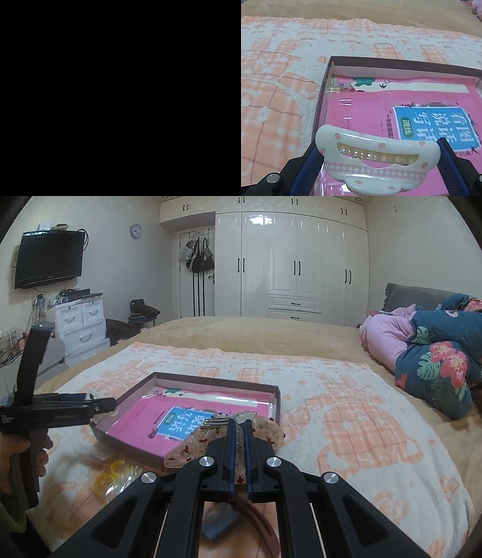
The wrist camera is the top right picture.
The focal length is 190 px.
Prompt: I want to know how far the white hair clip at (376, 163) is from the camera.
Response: Approx. 4.0 inches

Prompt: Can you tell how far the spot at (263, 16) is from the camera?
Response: Approx. 21.6 inches

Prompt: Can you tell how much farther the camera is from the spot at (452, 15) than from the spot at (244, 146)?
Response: Approx. 26.2 inches

